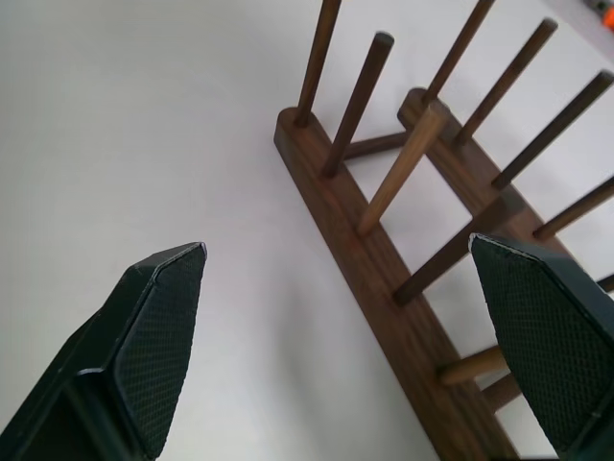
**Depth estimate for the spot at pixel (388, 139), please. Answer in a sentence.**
Relative to the camera, the spot at pixel (388, 139) sits at a depth of 9.7 inches.

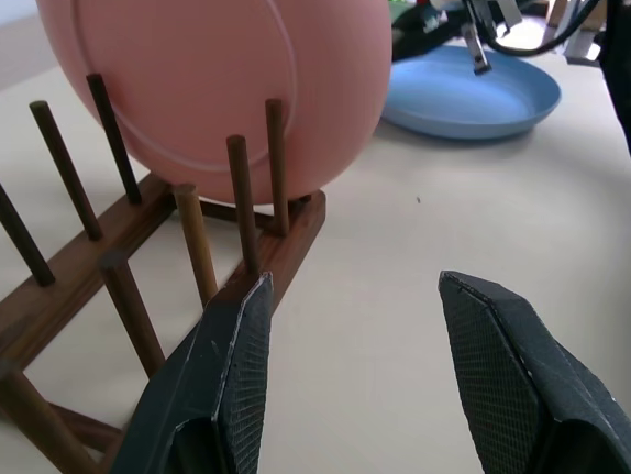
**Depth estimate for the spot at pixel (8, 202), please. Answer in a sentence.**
Relative to the camera, the spot at pixel (8, 202) sits at a depth of 7.4 inches.

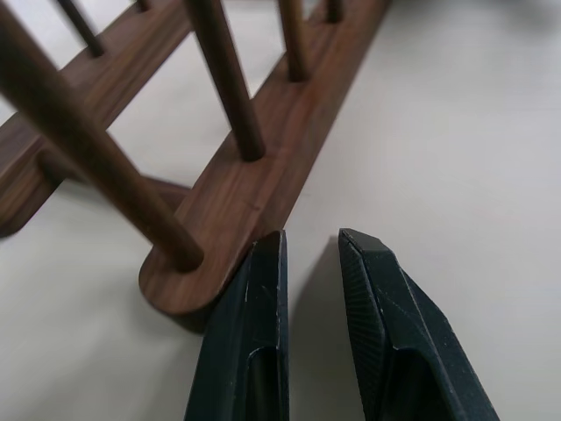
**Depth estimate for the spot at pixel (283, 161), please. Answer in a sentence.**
Relative to the camera, the spot at pixel (283, 161) sits at a depth of 3.9 inches.

